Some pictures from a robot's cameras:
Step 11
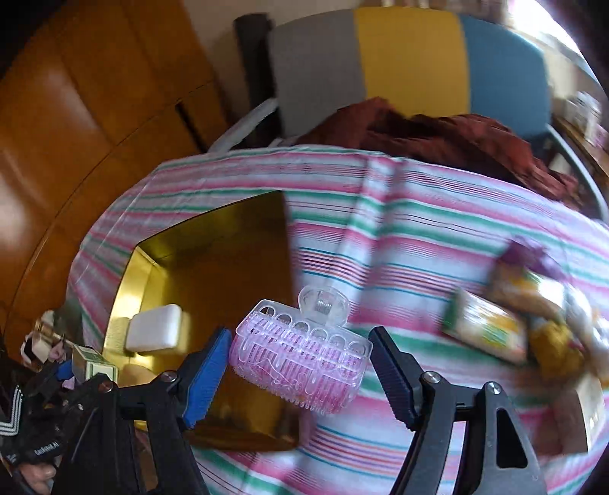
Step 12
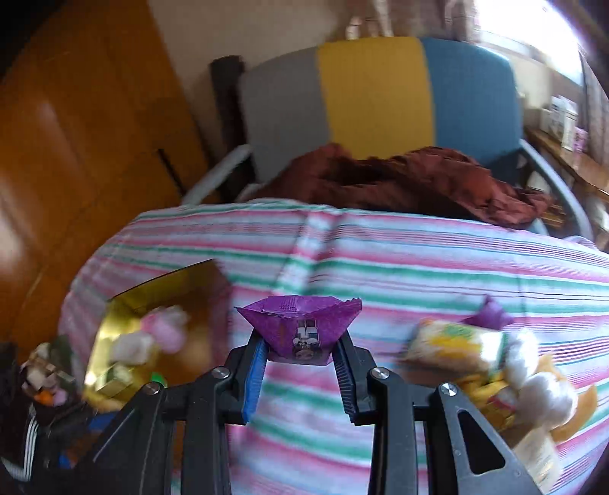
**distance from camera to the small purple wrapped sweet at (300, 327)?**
approx. 98 millimeters

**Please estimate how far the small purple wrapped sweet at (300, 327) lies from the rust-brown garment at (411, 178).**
approx. 428 millimeters

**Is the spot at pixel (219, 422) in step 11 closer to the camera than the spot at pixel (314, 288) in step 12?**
yes

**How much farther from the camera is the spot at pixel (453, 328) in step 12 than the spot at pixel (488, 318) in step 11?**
34 millimeters

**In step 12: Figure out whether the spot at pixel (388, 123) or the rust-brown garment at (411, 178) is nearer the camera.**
the rust-brown garment at (411, 178)

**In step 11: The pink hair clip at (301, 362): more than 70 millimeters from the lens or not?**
yes

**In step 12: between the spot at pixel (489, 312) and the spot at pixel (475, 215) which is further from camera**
the spot at pixel (475, 215)

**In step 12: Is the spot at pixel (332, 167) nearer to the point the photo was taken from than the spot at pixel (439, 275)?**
no

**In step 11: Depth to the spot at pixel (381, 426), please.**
approx. 157 millimeters

